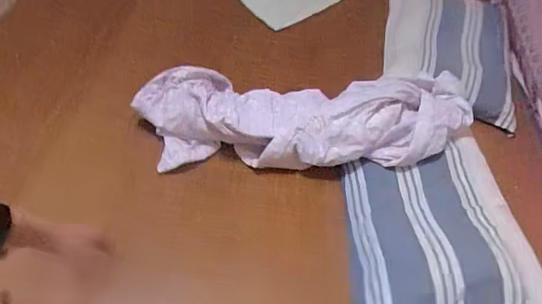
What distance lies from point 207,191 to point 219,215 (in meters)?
0.074

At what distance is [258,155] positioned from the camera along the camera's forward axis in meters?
1.120

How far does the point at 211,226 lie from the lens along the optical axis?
108.2 cm

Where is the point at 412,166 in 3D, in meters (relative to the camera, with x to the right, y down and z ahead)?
(0.379, 0.038, 1.103)

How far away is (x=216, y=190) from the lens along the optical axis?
1.111m

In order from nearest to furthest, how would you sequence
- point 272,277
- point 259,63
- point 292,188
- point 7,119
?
point 272,277 < point 292,188 < point 7,119 < point 259,63

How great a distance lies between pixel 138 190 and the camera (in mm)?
1113

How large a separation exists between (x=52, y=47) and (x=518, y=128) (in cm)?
143.4

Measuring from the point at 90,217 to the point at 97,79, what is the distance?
0.405m

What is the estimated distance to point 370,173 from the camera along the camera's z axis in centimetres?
109.8

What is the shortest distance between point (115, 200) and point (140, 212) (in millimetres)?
81

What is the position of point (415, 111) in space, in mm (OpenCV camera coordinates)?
(402, -112, 1141)

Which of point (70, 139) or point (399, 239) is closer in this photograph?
point (399, 239)

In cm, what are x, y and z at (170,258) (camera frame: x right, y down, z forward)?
(-24.8, 26.3, 101.4)

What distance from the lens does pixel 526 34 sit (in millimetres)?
1499

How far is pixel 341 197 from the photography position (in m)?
1.108

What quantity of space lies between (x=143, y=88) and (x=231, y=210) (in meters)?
0.439

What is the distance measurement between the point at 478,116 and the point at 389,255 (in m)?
0.569

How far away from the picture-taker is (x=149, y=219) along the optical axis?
3.567 feet

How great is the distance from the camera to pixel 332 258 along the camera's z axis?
104.7 cm

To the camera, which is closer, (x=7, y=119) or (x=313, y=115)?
(x=313, y=115)

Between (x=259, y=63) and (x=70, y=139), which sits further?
(x=259, y=63)

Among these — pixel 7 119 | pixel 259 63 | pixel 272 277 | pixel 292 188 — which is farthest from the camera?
pixel 259 63
